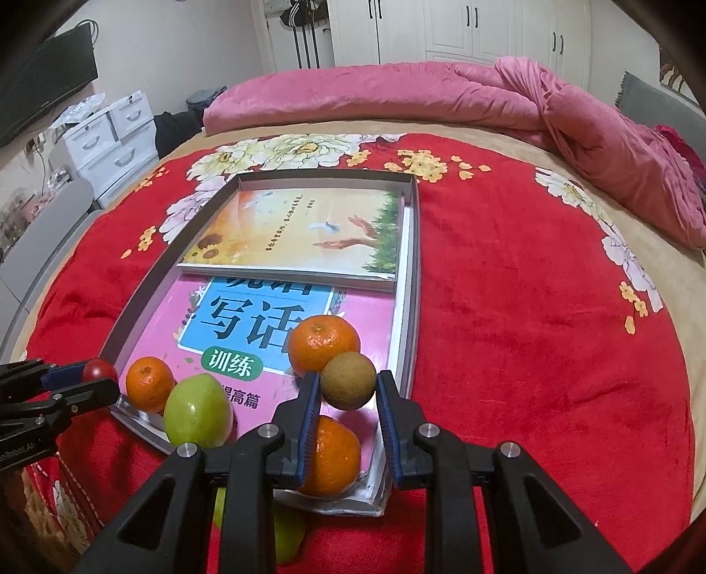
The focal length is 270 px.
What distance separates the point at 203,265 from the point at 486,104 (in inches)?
25.63

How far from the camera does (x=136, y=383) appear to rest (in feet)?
0.434

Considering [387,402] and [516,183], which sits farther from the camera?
[516,183]

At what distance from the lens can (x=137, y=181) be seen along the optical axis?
0.459 meters

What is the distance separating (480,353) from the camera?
16.2cm

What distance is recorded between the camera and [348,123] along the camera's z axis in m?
0.501

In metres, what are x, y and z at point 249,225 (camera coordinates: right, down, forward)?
(-0.104, -0.087, 0.257)

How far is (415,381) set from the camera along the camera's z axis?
6.19 inches

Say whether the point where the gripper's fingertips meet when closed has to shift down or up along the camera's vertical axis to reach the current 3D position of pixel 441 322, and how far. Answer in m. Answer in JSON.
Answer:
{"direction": "up", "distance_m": 0.027}

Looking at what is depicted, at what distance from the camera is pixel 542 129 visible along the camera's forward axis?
0.424m

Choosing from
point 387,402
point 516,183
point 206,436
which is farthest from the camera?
point 516,183

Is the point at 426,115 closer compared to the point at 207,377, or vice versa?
the point at 207,377

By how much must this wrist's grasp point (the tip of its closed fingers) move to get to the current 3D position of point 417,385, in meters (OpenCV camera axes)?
(0.039, 0.009, 0.027)

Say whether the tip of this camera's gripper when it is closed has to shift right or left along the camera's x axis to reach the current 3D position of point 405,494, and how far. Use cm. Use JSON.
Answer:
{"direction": "right", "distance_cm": 2.9}

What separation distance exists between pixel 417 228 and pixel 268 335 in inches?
5.50

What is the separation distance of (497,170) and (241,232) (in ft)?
1.095

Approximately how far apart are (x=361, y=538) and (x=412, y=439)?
0.294ft

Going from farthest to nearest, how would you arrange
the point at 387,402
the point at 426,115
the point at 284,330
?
1. the point at 426,115
2. the point at 284,330
3. the point at 387,402

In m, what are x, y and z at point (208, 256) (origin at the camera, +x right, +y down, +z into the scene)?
(-0.133, -0.050, 0.227)

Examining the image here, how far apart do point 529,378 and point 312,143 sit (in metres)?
0.439

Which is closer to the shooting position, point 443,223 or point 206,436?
point 206,436

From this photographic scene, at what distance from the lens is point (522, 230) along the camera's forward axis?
0.225 m

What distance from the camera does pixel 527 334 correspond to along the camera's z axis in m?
0.165

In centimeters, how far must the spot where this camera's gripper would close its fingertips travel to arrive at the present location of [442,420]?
6.0

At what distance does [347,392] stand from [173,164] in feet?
1.959

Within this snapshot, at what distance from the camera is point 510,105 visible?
1.355ft

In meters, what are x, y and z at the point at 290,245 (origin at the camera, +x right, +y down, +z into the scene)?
(-0.052, -0.056, 0.229)
